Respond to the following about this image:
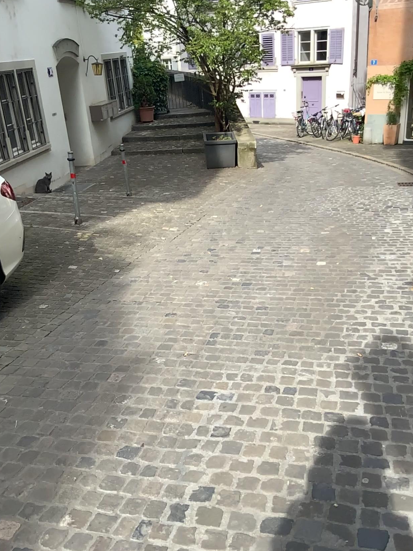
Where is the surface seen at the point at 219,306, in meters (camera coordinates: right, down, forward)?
(0.10, 0.23, 3.99)

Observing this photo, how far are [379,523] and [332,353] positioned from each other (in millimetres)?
1329

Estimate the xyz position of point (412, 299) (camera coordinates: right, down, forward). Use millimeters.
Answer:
(1506, 171, 3858)

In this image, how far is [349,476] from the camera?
6.94 ft

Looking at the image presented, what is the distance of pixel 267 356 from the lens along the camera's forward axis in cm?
318

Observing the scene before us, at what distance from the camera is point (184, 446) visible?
94.3 inches

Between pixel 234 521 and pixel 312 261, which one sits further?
pixel 312 261

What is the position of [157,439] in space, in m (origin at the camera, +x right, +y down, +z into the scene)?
(-0.23, 0.76, 2.47)

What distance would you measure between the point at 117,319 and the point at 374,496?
2.35 meters

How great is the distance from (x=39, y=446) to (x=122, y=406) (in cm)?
45

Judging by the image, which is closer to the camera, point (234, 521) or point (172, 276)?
point (234, 521)

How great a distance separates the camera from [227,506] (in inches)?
79.3

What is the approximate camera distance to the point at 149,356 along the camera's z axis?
3.29m

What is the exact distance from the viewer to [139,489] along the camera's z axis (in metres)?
2.15

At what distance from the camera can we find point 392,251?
195 inches

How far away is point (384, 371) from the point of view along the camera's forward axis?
2881 mm

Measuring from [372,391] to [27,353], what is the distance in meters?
2.12

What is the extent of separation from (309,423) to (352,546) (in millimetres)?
727

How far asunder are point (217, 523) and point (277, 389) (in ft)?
3.22

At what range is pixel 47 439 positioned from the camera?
8.26ft
